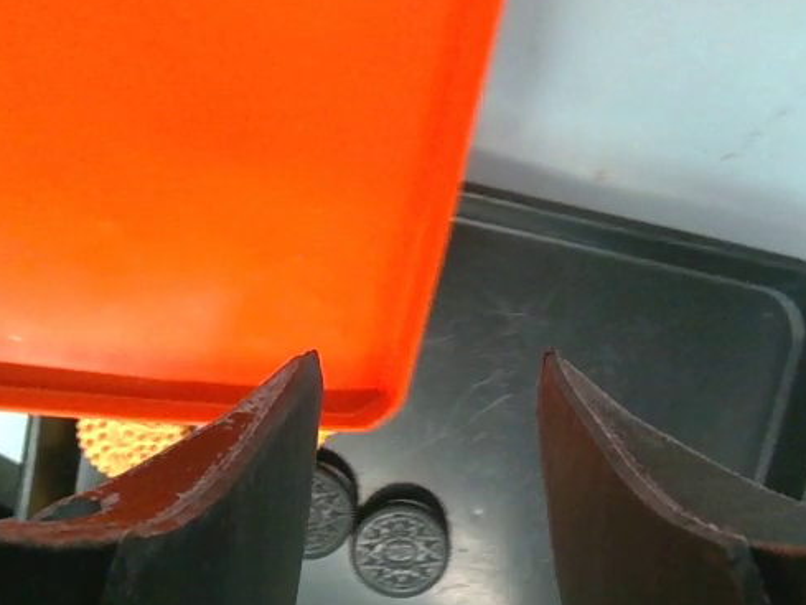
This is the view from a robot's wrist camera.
[request] sideways move needed to align with the orange lid @ (103, 111)?
[reply] 9.7 centimeters to the left
[request] How far to go forward till I'm level with the orange lid @ (103, 111)?
[reply] About 9.4 centimeters
